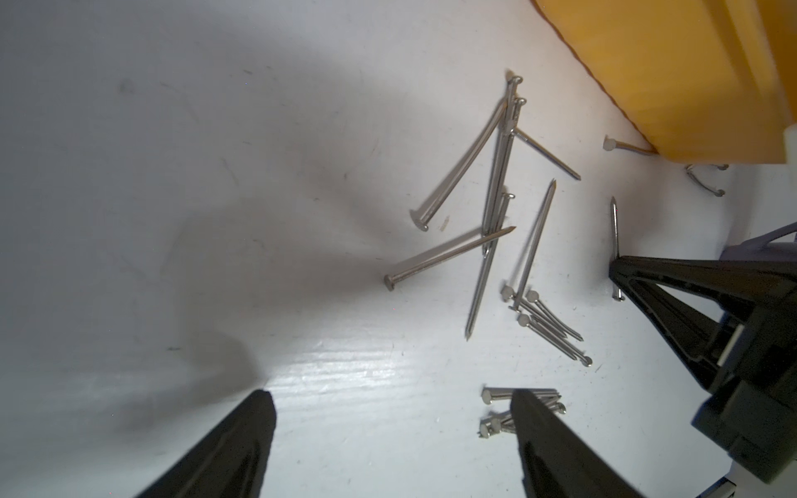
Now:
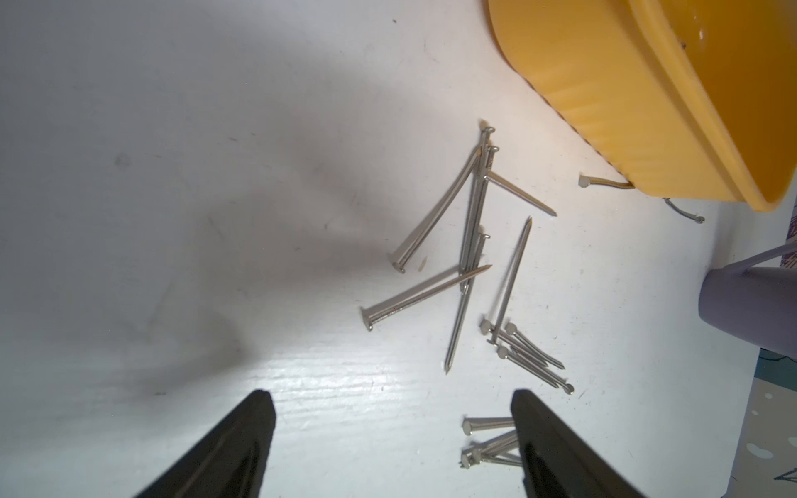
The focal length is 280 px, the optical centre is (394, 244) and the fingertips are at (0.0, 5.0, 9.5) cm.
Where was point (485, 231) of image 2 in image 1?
[509, 191]
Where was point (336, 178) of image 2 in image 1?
[356, 124]
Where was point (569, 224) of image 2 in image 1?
[592, 190]
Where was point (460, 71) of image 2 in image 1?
[488, 14]
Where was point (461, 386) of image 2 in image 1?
[481, 354]
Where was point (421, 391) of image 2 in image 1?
[441, 357]
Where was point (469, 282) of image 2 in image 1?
[492, 245]
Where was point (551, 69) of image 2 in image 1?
[583, 13]
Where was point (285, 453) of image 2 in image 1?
[304, 417]
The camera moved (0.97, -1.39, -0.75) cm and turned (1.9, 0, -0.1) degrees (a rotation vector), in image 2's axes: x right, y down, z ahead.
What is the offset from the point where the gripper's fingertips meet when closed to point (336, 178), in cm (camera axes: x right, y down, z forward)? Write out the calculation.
Match in image 1: (356, 124)
Lens distortion: small
With the camera's turn undone = (356, 124) rotated by (-1.9, 0, 0.1) degrees = (357, 135)
Parallax in y = 135 - 178 = -43 px
Pixels from centre = 135 - 244 = -109 px
Depth = (focal length * move down - pixels from centre * move ahead) / parallax = (280 * (-1.39) - (-109) * (-0.75)) / (-43) = (-389.2 - 81.75) / (-43) = -470.95 / (-43) = 11.0 cm
Right of the camera: about -2.3 cm
Down from the camera: about -2.4 cm
From the fingertips = (right, down, depth) - fingertips = (-2.3, -2.4, 11.0) - (0.0, 5.0, 9.5) = (-2.3, -7.4, 1.5) cm
Between the fingers? no
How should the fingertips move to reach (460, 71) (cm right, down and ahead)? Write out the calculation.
Match in image 1: (488, 14)
Lens distortion: small
With the camera's turn undone = (488, 14) rotated by (-1.9, 0, 0.1) degrees = (486, 29)
Parallax in y = 29 - 71 = -42 px
Pixels from centre = 29 - 244 = -215 px
Depth = (focal length * move down - pixels from centre * move ahead) / parallax = (280 * (-1.39) - (-215) * (-0.75)) / (-42) = (-389.2 - 161.25) / (-42) = -550.45 / (-42) = 13.1 cm
Right of the camera: about 3.1 cm
Down from the camera: about -7.6 cm
From the fingertips = (right, down, depth) - fingertips = (3.1, -7.6, 13.1) - (0.0, 5.0, 9.5) = (3.1, -12.6, 3.6) cm
Between the fingers? no
